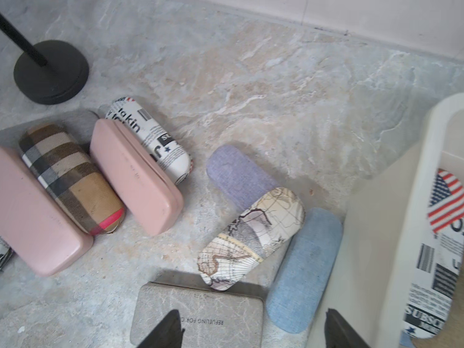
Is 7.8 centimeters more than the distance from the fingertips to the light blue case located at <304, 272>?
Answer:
no
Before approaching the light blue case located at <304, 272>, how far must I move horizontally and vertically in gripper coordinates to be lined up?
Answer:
right 6.8 centimeters / down 11.3 centimeters
